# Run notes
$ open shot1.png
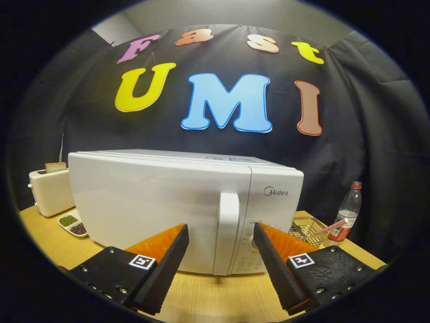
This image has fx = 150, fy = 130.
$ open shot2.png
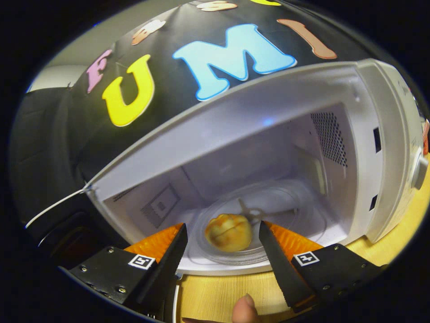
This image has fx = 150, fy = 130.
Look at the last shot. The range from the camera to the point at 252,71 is 33 cm.
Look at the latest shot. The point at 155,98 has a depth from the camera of 42 cm.
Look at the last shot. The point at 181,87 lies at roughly 39 cm from the camera.
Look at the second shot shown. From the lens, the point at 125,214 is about 15 cm away.
